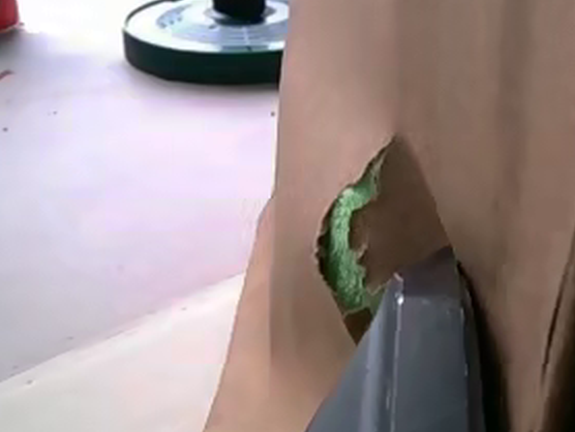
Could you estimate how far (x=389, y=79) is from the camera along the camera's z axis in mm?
115

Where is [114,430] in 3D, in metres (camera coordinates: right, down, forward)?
(-0.038, 0.049, 0.192)

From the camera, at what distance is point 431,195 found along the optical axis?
101 mm

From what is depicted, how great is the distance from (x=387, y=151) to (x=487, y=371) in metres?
0.048

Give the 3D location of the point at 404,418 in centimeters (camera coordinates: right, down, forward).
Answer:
(0.9, 1.6, 6.2)

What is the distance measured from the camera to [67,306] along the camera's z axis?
0.804 feet

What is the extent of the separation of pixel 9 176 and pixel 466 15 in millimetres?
274

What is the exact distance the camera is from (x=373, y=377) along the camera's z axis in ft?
0.221

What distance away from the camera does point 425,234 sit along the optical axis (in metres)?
0.105

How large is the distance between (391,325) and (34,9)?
528mm

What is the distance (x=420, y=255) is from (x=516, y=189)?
0.034m

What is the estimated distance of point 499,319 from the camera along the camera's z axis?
7.3 centimetres

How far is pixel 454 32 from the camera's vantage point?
0.091 m

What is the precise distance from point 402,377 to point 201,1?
17.31 inches

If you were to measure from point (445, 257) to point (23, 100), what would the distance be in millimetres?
356

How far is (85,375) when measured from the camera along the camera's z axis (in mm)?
213

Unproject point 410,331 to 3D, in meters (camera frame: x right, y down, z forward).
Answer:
(0.011, 0.010, 0.070)

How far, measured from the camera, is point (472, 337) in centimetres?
6.9
